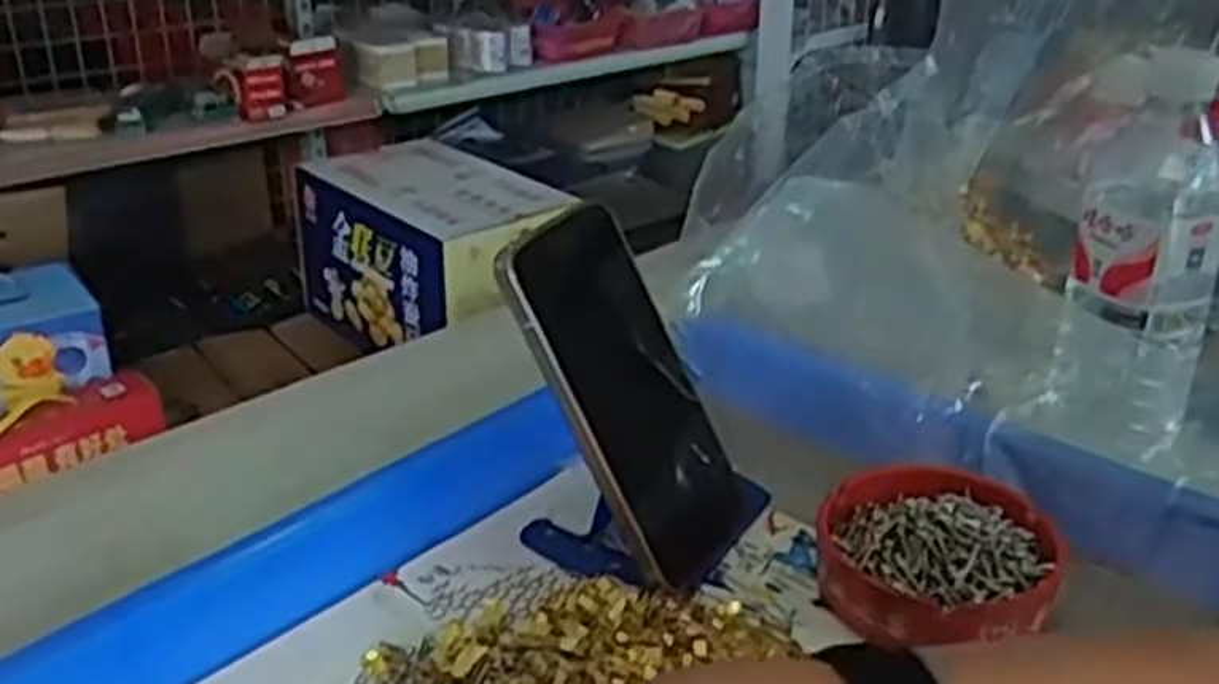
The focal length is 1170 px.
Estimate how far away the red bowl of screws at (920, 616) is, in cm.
48.2
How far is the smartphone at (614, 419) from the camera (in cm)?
49.6
